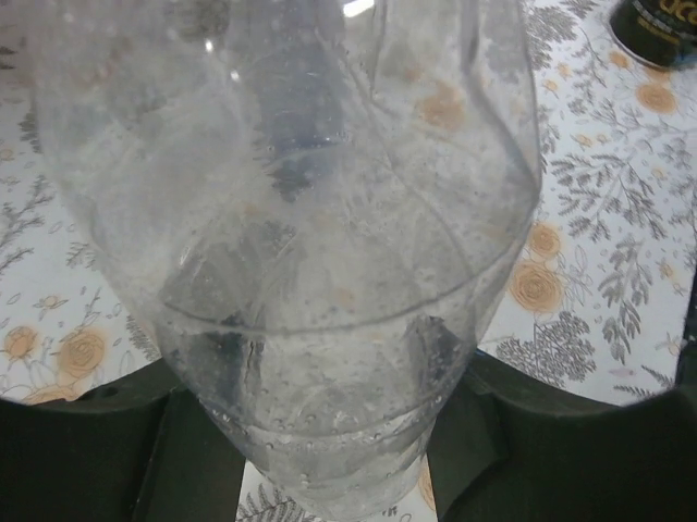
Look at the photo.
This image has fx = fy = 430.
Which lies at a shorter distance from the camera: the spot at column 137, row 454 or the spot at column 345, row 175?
spot at column 137, row 454
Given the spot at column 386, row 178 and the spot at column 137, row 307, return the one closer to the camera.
spot at column 137, row 307
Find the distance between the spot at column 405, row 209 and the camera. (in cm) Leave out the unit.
32.5
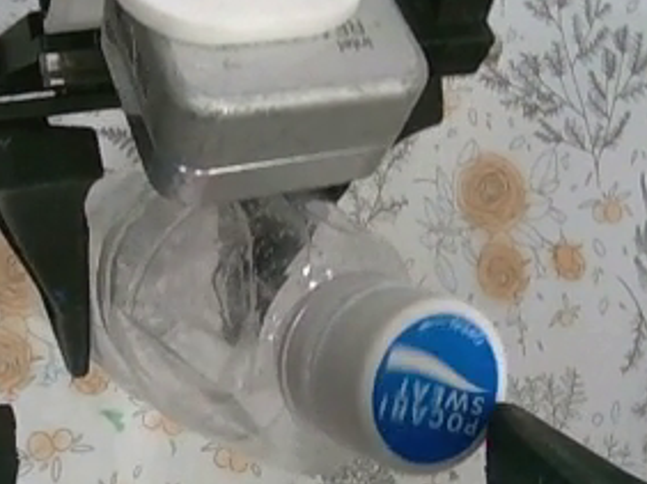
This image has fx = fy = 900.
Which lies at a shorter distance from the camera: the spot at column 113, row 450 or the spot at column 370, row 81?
spot at column 370, row 81
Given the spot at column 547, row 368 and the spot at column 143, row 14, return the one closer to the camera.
spot at column 143, row 14
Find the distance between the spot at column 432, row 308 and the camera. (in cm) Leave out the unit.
13.8
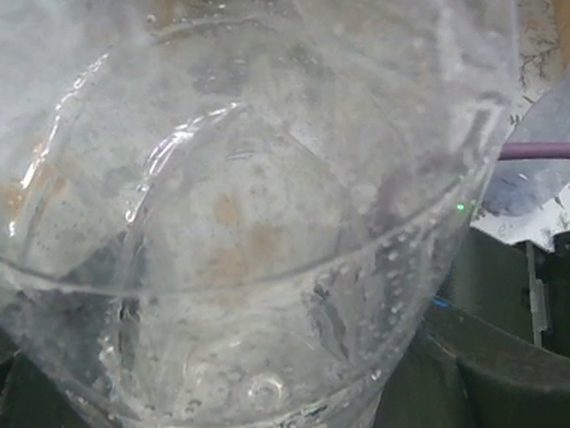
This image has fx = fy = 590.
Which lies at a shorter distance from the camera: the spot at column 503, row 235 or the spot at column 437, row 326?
spot at column 437, row 326
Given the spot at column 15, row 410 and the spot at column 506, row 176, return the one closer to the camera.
spot at column 15, row 410
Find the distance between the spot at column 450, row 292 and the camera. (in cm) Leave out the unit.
19.4
